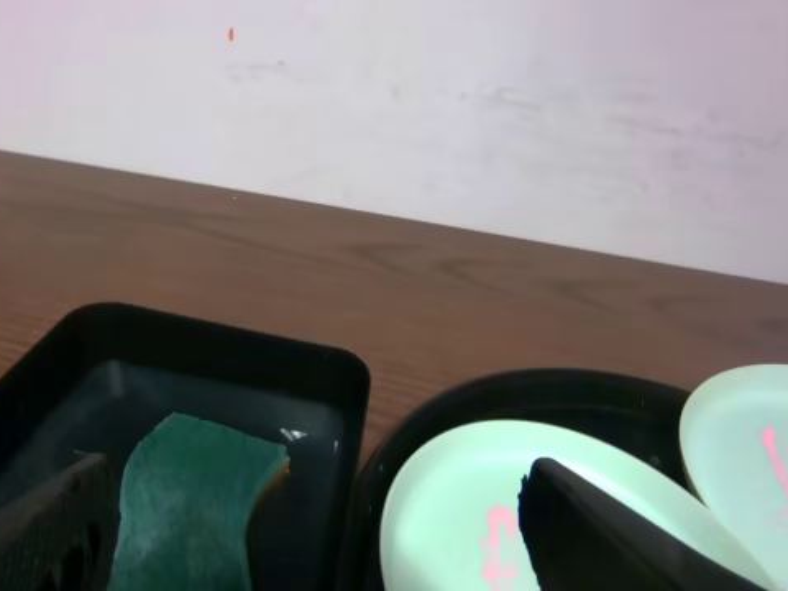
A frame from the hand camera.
Query: Suppose a sheet of paper hides the photo's right half. Would most of the rectangular black tray at (132, 363) be hidden?
Result: no
Query: Is the teal sponge at (202, 468) lost if only the left half of the frame is kept?
Result: no
